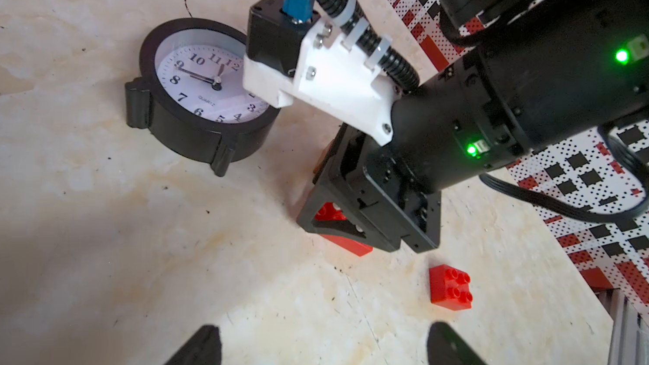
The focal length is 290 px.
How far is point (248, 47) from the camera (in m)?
0.156
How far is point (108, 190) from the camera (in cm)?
19.0
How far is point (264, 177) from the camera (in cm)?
24.9
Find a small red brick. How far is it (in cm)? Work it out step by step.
Location: (450, 285)
Edges: (430, 288), (469, 286)
Span in pixels = sqrt((469 - 430)**2 + (288 - 286)**2) = 39 px
Actual span ~ 3.8 cm
Depth = focal length * actual span / span in pixels = 290 * 3.8 / 39 = 28.3 cm
